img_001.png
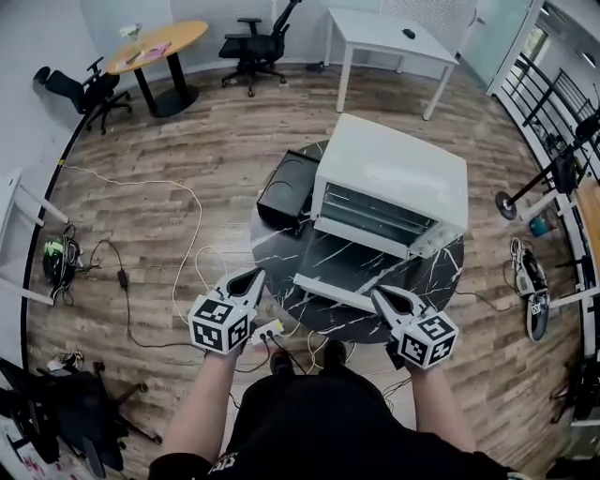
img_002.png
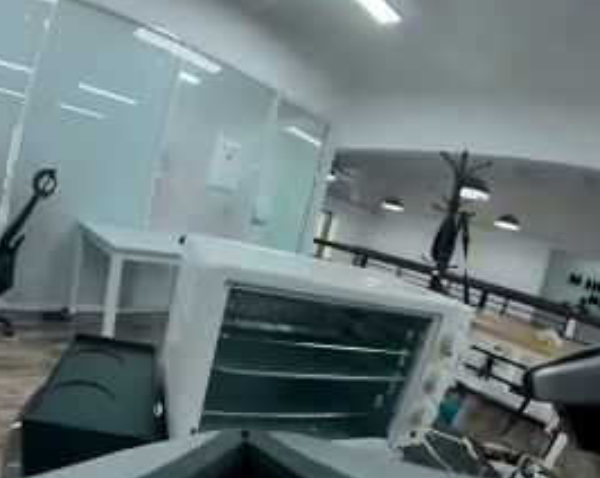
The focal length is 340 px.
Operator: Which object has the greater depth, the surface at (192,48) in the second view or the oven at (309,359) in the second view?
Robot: the surface at (192,48) in the second view
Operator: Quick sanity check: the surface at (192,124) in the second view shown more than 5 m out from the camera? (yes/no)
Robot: no
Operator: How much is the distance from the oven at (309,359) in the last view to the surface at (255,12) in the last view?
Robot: 3.57 m
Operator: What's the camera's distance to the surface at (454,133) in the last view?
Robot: 3.31 m
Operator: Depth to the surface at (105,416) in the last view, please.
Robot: 0.31 m
